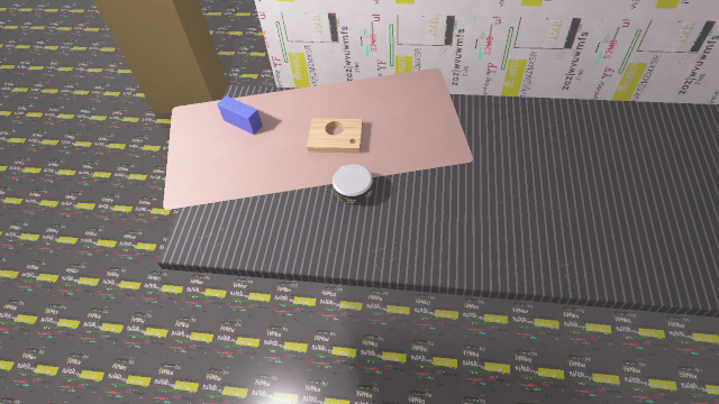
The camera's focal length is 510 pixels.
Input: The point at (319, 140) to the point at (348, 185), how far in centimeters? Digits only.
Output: 16
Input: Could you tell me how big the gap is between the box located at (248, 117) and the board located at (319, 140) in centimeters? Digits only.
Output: 12
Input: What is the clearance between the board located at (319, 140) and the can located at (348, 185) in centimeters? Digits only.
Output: 6
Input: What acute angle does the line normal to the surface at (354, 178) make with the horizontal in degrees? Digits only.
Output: 90
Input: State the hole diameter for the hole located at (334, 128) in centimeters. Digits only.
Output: 5
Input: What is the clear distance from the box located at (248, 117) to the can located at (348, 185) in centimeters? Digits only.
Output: 25
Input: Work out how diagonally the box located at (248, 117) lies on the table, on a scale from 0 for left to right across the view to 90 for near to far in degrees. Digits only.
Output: 33
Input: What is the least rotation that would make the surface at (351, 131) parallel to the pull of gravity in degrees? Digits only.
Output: 90
